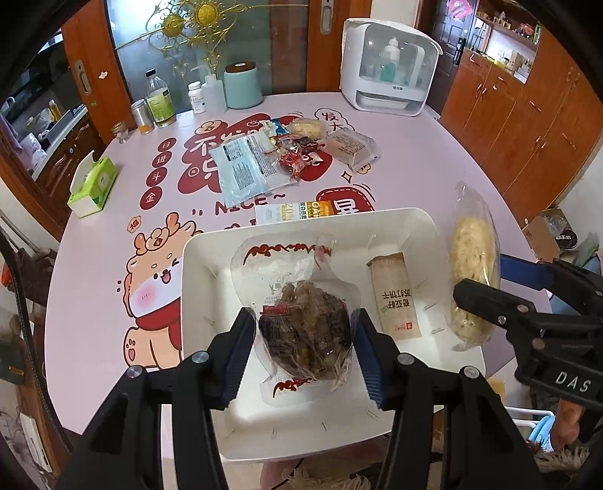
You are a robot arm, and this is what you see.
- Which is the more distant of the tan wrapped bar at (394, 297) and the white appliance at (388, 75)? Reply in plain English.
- Comparing the white appliance at (388, 75) and the tan wrapped bar at (394, 297), the more distant object is the white appliance.
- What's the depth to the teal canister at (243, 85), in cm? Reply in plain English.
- The teal canister at (243, 85) sits 49.3 centimeters from the camera.
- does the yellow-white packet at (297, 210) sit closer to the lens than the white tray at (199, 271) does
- No.
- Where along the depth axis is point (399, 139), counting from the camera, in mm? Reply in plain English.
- Point (399, 139) sits 502 millimeters from the camera.
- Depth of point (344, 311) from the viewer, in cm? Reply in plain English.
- Measured from the camera, point (344, 311) is 10.4 centimeters away.
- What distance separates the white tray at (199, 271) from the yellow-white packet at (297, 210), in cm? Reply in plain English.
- The Euclidean distance from the white tray at (199, 271) to the yellow-white packet at (297, 210) measures 17.2 centimeters.
